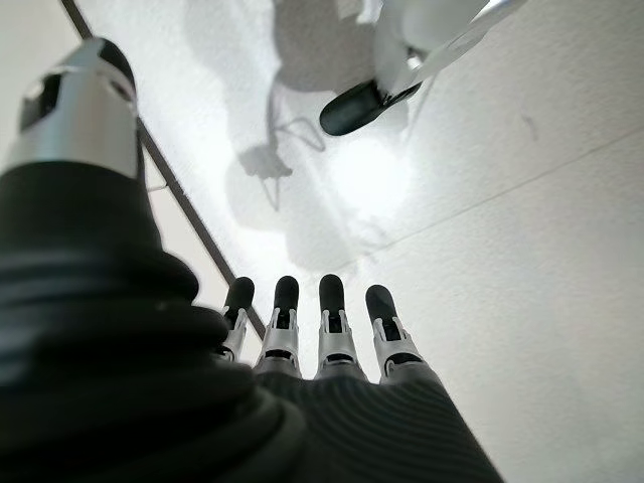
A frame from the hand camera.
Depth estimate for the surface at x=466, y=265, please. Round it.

Around 25 inches.

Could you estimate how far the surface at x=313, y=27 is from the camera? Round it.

Somewhere near 22 inches.

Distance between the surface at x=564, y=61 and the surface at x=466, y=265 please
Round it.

Roughly 15 inches in a straight line.

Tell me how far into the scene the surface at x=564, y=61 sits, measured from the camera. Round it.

Depth: 21 inches.

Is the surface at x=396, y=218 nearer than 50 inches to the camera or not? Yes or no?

Yes

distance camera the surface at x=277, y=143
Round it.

23 inches from the camera.

